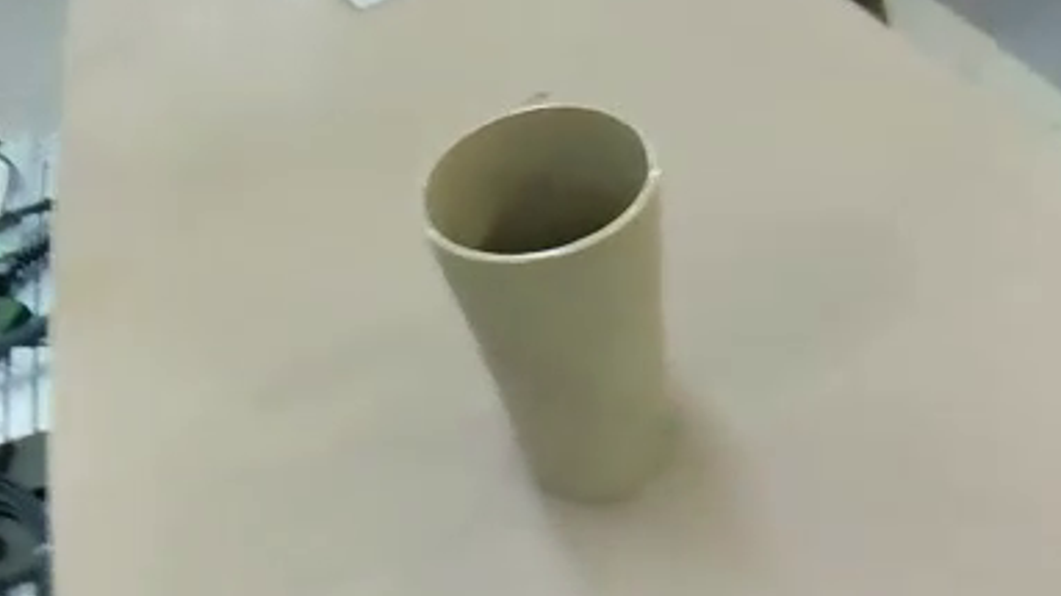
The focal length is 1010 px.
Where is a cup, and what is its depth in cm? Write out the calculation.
Pixel: (544, 198)
Edges: (460, 310), (659, 300)
Apparent size = √((659 − 460)² + (310 − 300)²) = 199 px
True size ≈ 7.2 cm
Distance = focal length × true size / apparent size = 1010 × 7.2 / 199 = 36.5 cm
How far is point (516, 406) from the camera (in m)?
0.401
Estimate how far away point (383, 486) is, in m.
0.473
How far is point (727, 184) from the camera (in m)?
0.567
